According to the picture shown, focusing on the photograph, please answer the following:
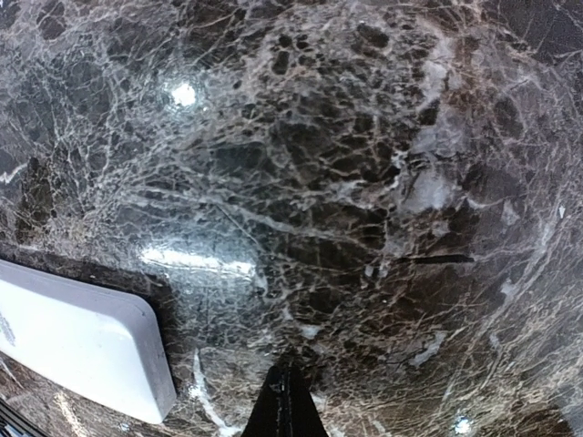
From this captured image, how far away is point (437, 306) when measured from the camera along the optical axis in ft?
0.258

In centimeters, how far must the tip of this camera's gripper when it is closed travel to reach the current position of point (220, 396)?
3.1

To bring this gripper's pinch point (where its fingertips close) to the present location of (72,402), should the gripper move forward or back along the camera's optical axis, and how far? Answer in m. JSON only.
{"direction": "forward", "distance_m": 0.046}

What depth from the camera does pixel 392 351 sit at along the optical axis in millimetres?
85

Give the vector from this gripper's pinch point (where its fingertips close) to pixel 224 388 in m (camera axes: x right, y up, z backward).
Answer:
(-0.022, -0.011, -0.009)

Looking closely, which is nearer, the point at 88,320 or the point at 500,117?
the point at 500,117

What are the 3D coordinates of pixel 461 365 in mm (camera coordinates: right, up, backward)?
(58, -48, -83)

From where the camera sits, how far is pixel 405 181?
7.1 centimetres

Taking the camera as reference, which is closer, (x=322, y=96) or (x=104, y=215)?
(x=322, y=96)

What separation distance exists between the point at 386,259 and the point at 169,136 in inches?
2.59

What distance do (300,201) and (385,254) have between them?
0.085 feet

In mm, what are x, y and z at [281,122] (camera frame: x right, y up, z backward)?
(0, 23, -72)

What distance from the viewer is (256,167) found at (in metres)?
0.076

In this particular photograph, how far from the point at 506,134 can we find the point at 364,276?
0.053 meters

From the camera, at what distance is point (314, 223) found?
78mm

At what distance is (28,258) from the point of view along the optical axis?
10.5 centimetres

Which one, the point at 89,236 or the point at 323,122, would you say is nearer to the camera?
the point at 323,122

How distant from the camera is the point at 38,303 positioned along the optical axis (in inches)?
3.38

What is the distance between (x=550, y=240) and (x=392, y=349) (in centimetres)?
5.8

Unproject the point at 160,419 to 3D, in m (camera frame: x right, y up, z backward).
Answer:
(-0.046, -0.075, -0.095)

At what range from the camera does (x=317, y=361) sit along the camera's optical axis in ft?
0.299

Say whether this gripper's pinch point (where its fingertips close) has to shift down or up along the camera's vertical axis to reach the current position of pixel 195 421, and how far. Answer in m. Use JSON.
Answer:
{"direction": "down", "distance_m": 0.038}

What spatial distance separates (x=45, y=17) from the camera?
72 mm

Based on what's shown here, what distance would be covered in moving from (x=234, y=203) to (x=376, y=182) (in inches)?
1.42

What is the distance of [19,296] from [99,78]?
0.086 m
